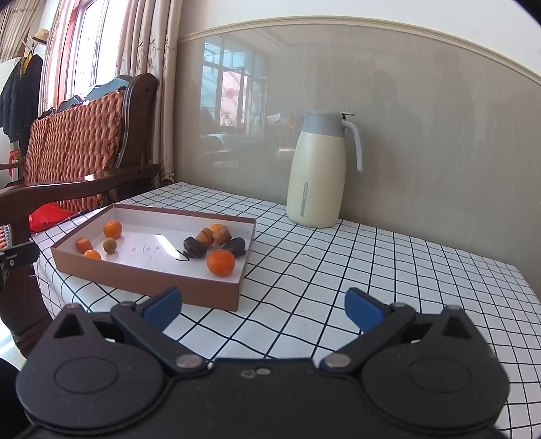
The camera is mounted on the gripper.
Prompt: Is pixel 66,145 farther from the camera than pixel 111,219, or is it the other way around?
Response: pixel 66,145

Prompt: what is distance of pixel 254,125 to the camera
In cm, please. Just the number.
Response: 71.0

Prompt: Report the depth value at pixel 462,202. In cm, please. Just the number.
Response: 51.0

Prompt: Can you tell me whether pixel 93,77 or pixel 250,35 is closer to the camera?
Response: pixel 250,35

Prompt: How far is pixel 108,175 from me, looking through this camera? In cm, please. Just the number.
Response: 65.2

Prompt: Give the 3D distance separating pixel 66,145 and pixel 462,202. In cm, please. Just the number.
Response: 157.7

